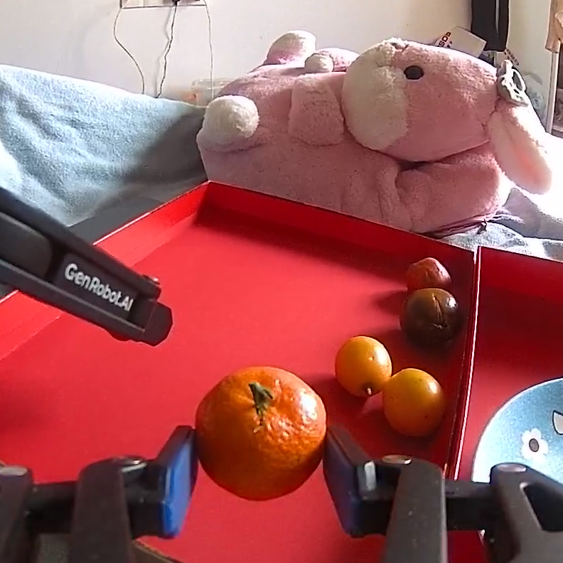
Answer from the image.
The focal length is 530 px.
If the image is turned a quarter turn counterclockwise, does the tangerine at (262, 424) end up higher or lower than the pink plush rabbit?
A) lower
B) higher
A)
Which has fewer pixel columns between it and the image's right edge: the tangerine at (262, 424) or the pink plush rabbit?
A) the pink plush rabbit
B) the tangerine
A)
If a point cloud filter discards everything nearer than a cutoff distance, which of the pink plush rabbit or the round dark brown fruit at (428, 318) could survive while the other is cut?
A) the round dark brown fruit
B) the pink plush rabbit
B)
